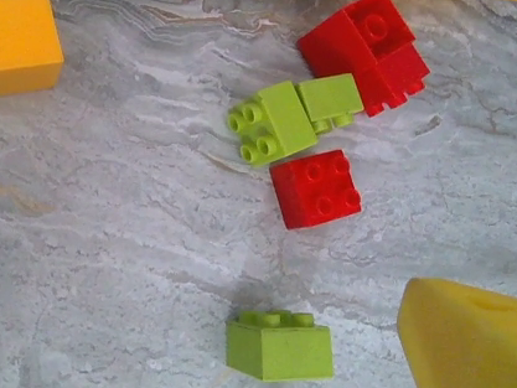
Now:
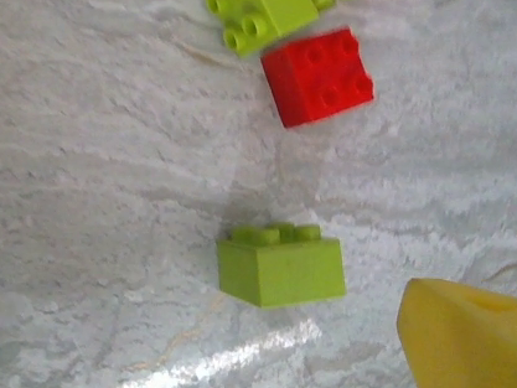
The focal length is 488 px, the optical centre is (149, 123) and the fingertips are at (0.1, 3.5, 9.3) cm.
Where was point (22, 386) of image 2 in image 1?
out of view
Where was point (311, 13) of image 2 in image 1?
[312, 139]
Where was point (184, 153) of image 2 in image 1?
[203, 243]
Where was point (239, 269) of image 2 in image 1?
[245, 346]
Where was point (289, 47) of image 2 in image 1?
[293, 163]
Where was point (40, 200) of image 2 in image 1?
[84, 274]
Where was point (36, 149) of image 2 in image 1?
[85, 231]
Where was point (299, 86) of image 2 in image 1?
[300, 195]
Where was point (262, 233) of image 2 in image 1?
[265, 316]
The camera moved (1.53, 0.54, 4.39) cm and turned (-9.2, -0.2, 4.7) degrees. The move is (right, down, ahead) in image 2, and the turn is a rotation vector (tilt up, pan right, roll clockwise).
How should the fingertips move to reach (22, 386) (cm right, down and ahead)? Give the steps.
Same point in image 1: out of view, so can't triangulate
Depth by eye ≈ 15.9 cm
Right of the camera = (x - centre x) × depth / focal length = (22 - 149) × 15.9 / 488 = -4.1 cm
Down from the camera = (y - centre y) × depth / focal length = (386 - 123) × 15.9 / 488 = 8.6 cm
From the fingertips = (right, down, depth) - fingertips = (-4.1, 8.6, 15.9) - (0.1, 3.5, 9.3) = (-4.2, 5.1, 6.6) cm
Would the fingertips close on that exact spot? no
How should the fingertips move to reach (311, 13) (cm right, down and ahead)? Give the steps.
Same point in image 1: (312, 139)
Lens distortion: small
Corrected for the turn = (312, 139) rotated by (9.2, 0.2, -4.7) degrees = (313, 47)
Disparity in y = 47 - 13 = 34 px
Pixels from centre = 47 - 123 = -76 px
Depth = (focal length × move down - pixels from centre × move ahead) / disparity = (488 × 0.54 - (-76) × 4.39) / 34 = (263.52 - (-333.64)) / 34 = 597.16 / 34 = 17.6 cm
Right of the camera = (x - centre x) × depth / focal length = (311 - 149) × 17.6 / 488 = 5.8 cm
Down from the camera = (y - centre y) × depth / focal length = (13 - 123) × 17.6 / 488 = -4.0 cm
From the fingertips = (right, down, depth) - fingertips = (5.8, -4.0, 17.6) - (0.1, 3.5, 9.3) = (5.7, -7.5, 8.3) cm
Would the fingertips close on that exact spot? no
